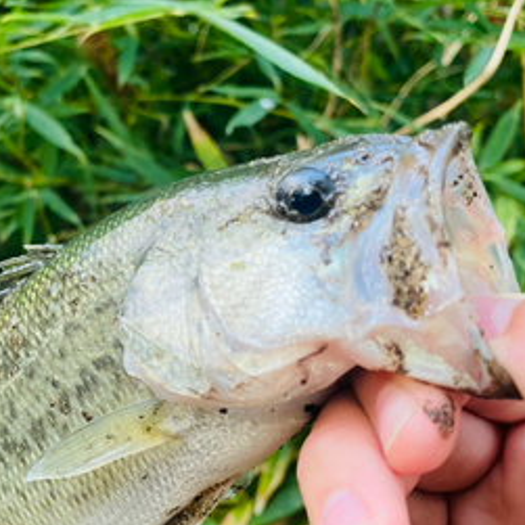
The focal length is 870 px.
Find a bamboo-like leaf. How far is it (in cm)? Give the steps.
Pixel: (270, 51)
Endpoints: (189, 3), (362, 105)
Size in the image = sqrt((362 - 189)^2 + (105 - 3)^2) = 201 px
Physical size: about 7.0 cm
Depth = focal length * physical size / size in the image = 870 * 7.0 / 201 = 30.3 cm
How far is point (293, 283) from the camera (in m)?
0.189
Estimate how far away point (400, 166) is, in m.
0.180
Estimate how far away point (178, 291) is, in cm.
21.1
